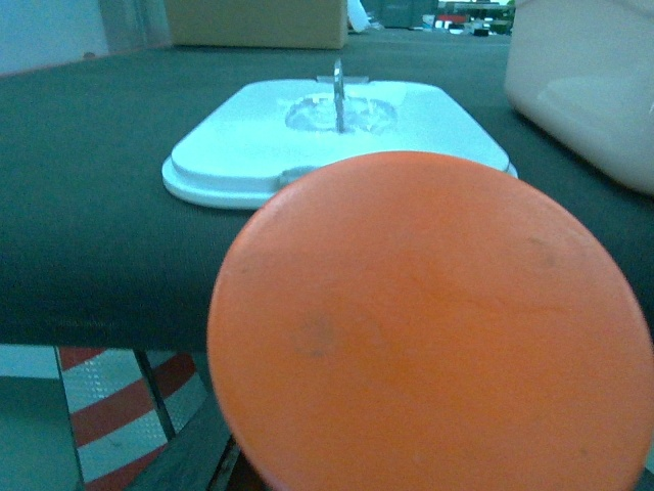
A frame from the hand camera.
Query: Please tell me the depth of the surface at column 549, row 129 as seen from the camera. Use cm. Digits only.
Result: 35.8
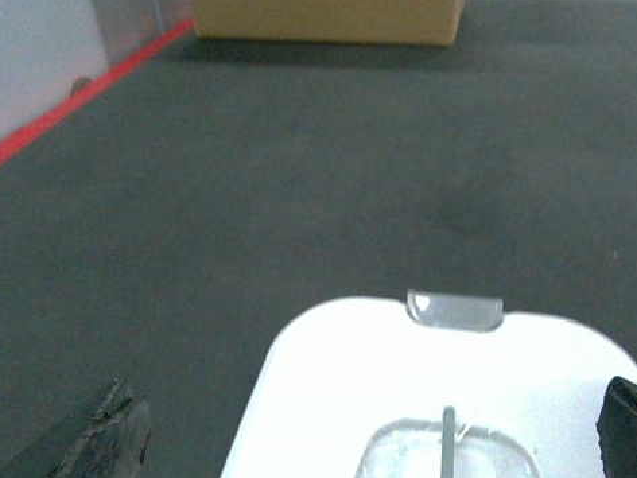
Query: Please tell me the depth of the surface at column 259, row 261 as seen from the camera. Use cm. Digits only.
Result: 45.5
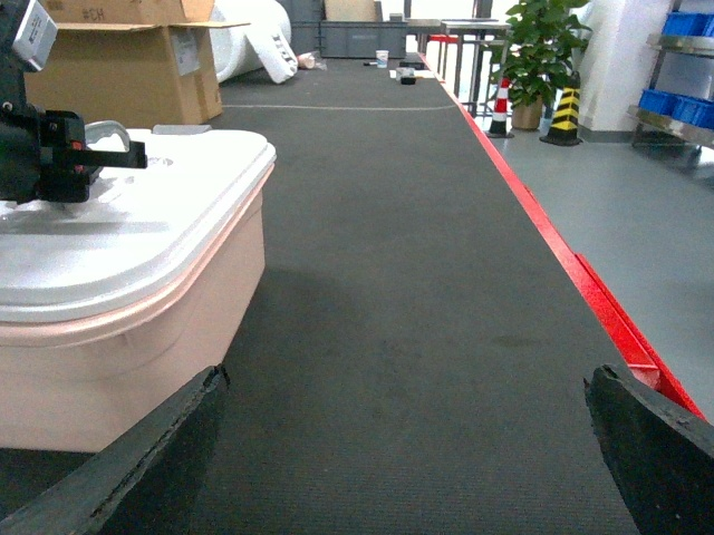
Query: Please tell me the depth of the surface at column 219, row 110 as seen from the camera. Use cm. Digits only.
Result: 138.4
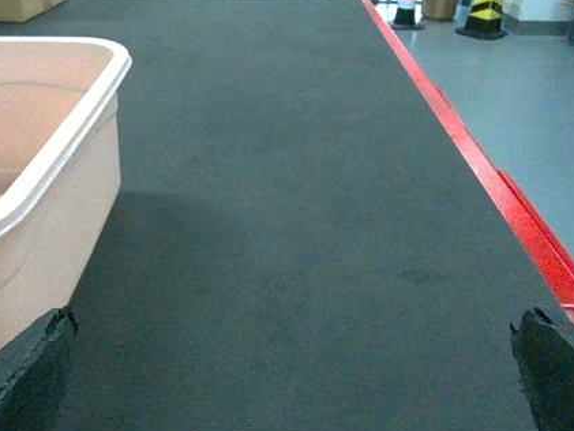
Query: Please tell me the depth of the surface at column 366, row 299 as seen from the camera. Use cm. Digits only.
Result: 43.6
